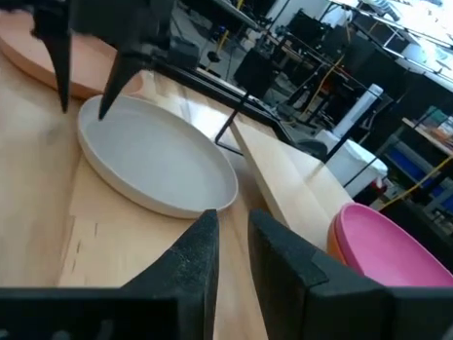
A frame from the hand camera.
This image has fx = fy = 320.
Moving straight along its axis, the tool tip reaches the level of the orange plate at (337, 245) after 109 mm.
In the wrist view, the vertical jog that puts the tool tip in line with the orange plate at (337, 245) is 86 mm down.
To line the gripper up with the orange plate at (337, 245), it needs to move 89 mm right.
